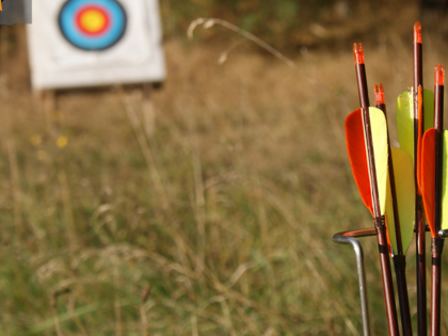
Query: How far should the jaws open to grab the orange fletching vane @ (427, 174)? Use metres.
Result: 0.016 m.
Query: How long is it, the yellow fletching vane @ (402, 198)? Use metres.
Result: 0.099 m.
Query: What's the spatial distance between the arrow fletching @ (363, 156) and the yellow fletching vane @ (402, 198)? Use metres.
Result: 0.056 m.
Query: The arrow fletching @ (363, 156) — how long is it? Use metres.
Result: 0.103 m.
